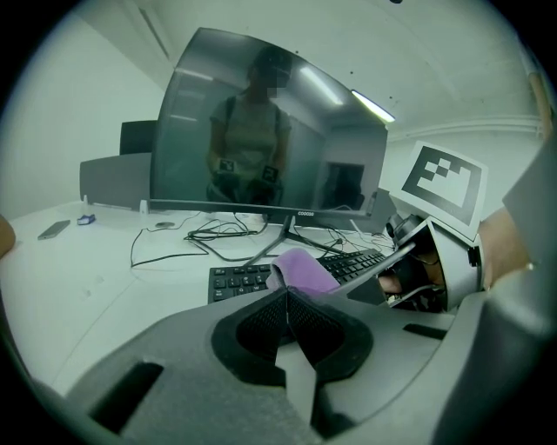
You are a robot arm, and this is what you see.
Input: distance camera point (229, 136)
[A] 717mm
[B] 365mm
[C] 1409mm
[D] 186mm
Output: D
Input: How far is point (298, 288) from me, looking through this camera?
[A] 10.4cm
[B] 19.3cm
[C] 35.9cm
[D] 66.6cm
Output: A
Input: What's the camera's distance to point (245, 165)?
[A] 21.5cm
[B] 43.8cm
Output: A
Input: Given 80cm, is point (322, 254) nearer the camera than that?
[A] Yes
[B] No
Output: A
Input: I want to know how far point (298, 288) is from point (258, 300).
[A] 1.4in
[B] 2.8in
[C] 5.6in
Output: A
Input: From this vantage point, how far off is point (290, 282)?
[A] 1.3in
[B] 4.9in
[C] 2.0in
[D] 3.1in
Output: B
